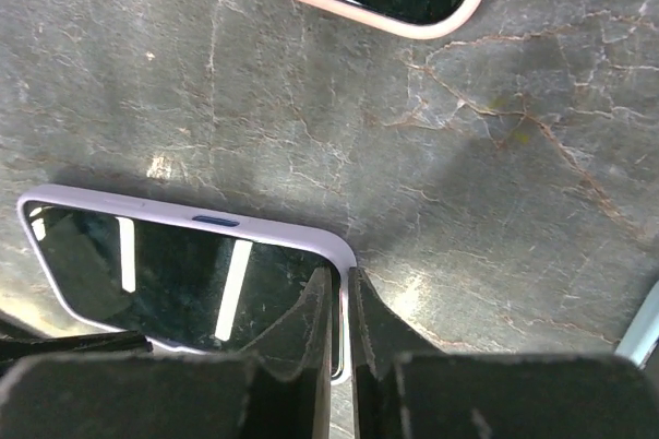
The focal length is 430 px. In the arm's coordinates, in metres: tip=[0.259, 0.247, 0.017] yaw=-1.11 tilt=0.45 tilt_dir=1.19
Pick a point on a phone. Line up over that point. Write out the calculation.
Phone: pixel (194, 279)
Where the gripper would land: (349, 262)
Error right in the picture ~ -0.062 m
Error up in the picture ~ -0.015 m
Picture right, in the arm's axes = (cos(yaw), sin(yaw)) = (cos(-1.11), sin(-1.11)) = (0.445, -0.896)
Picture up, in the arm's axes = (-sin(yaw), cos(yaw)) = (0.896, 0.445)
Move = error right * picture right + error up * picture up = -0.062 * (0.445, -0.896) + (-0.015) * (0.896, 0.445) = (-0.041, 0.049) m
Goal = tip + move = (0.259, 0.247) + (-0.041, 0.049) = (0.218, 0.296) m
Length of the move = sqrt((-0.041)**2 + 0.049**2) = 0.064 m
Lined up before moving (within 0.02 m)? 0.064 >= 0.02, so no
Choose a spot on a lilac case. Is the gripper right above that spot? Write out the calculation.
Lilac case: pixel (321, 242)
Where the gripper would land: (349, 262)
Error right in the picture ~ -0.008 m
Error up in the picture ~ 0.011 m
Picture right, in the arm's axes = (cos(yaw), sin(yaw)) = (cos(-1.11), sin(-1.11)) = (0.445, -0.896)
Picture up, in the arm's axes = (-sin(yaw), cos(yaw)) = (0.896, 0.445)
Move = error right * picture right + error up * picture up = -0.008 * (0.445, -0.896) + 0.011 * (0.896, 0.445) = (0.006, 0.012) m
Goal = tip + move = (0.259, 0.247) + (0.006, 0.012) = (0.265, 0.259) m
Length of the move = sqrt(0.006**2 + 0.012**2) = 0.013 m
Lined up (within 0.02 m)? 0.013 < 0.02, so yes
